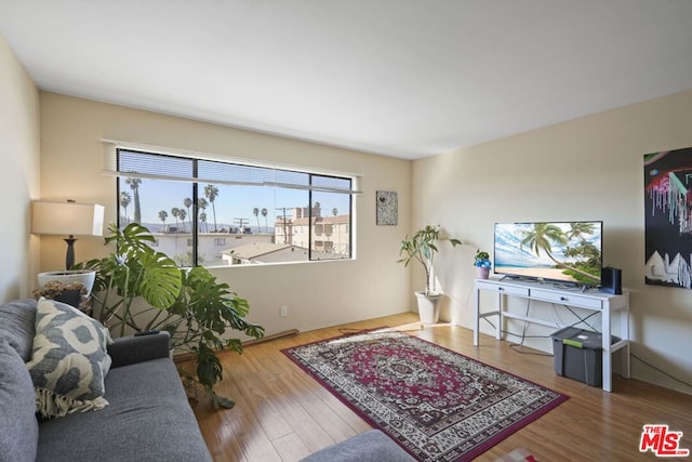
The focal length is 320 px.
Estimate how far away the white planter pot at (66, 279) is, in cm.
212.7
